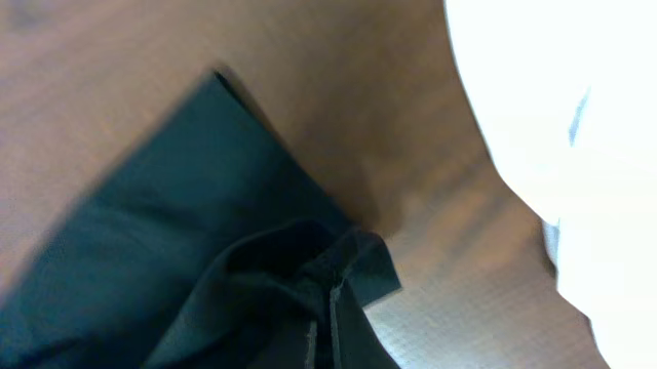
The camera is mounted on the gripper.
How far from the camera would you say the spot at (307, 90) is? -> Around 177 millimetres.
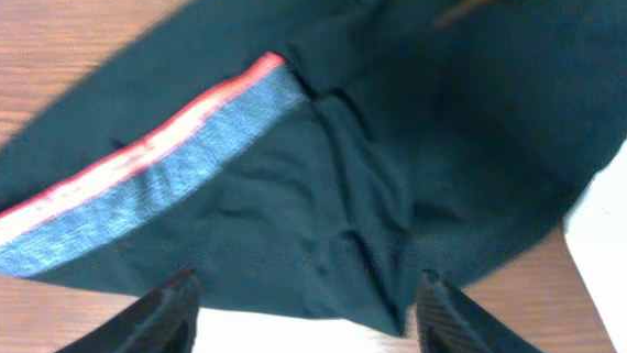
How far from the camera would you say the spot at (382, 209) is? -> Around 271 millimetres.
